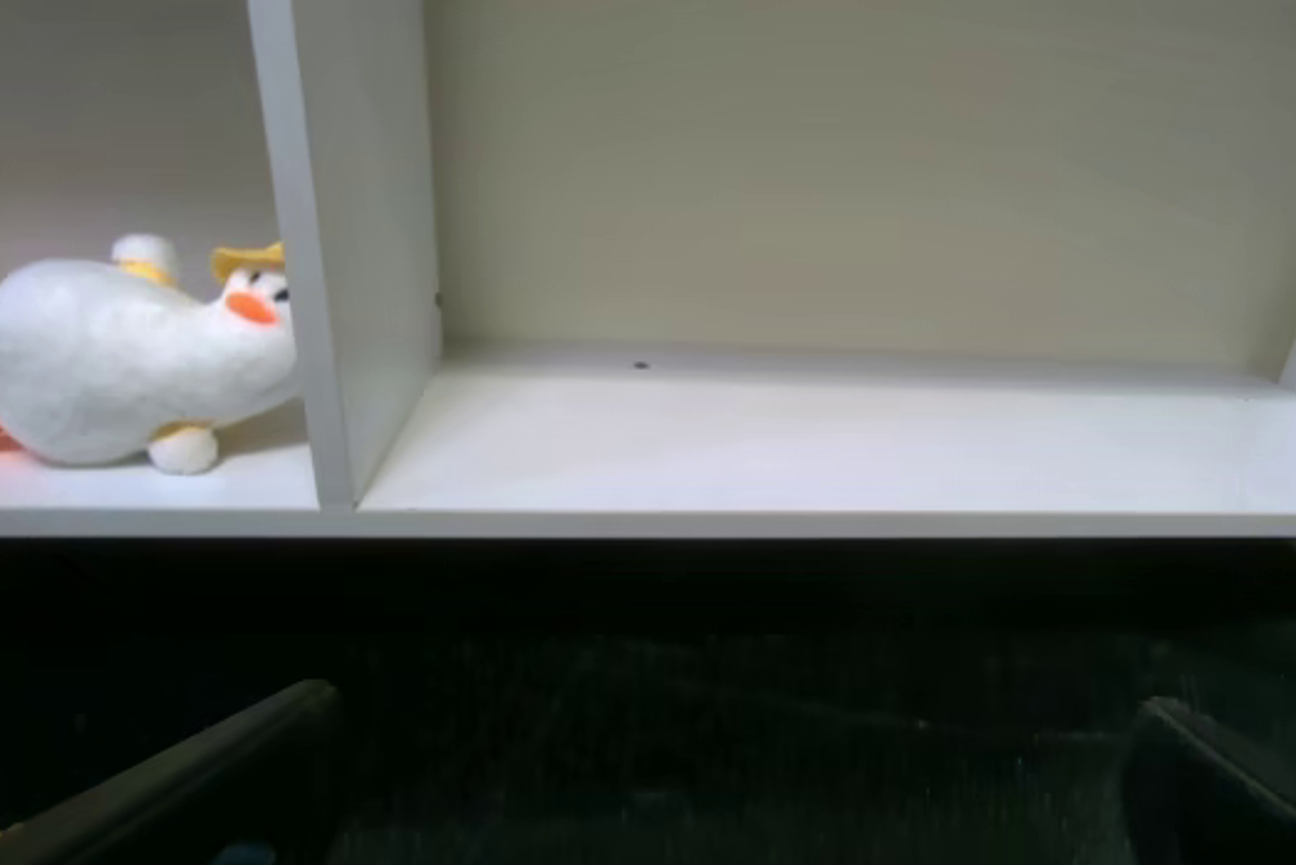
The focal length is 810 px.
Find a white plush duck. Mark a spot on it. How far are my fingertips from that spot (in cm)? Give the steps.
Where the fingertips would meet: pixel (739, 703), depth ≈ 9.9 cm
White plush duck: pixel (122, 368), depth ≈ 29.1 cm
Forward = object depth - fingertip depth = 29.1 - 9.9 = 19.2 cm
Right of the fingertips ≈ -22.3 cm
Down from the fingertips ≈ -6.2 cm
Total distance = sqrt(forward^2 + right^2 + down^2) = sqrt(19.2^2 + (-22.3)^2 + (-6.2)^2) = 30.1 cm
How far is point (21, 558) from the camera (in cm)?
40.3
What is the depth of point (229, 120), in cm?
37.7
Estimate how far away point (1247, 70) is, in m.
0.442
